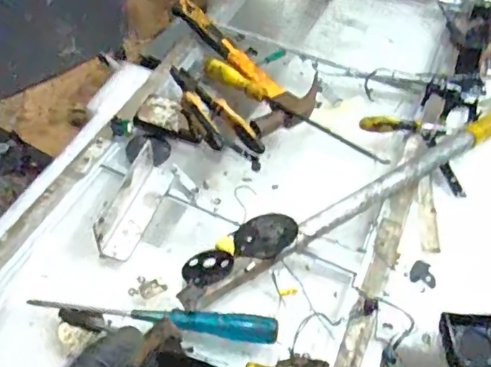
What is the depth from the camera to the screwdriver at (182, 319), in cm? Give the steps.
Opposite edges: (30, 305), (279, 328)
Physical size across the line of sight ≈ 24.5 cm
Size in pixels = √((279 − 30)² + (328 − 305)²) = 250 px
Focal length ≈ 530 px
Depth = focal length × physical size / size in pixels = 530 × 24.5 / 250 = 51.9 cm
